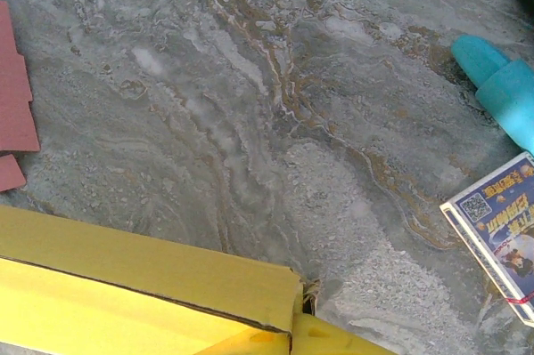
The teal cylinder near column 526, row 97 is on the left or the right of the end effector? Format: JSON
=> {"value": "right"}
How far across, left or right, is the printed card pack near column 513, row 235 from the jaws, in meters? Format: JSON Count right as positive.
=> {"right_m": 0.134}
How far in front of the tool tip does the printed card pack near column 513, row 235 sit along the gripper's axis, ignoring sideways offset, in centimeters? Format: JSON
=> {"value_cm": 10.7}
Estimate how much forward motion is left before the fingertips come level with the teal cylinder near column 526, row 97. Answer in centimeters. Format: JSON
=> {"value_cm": 14.4}
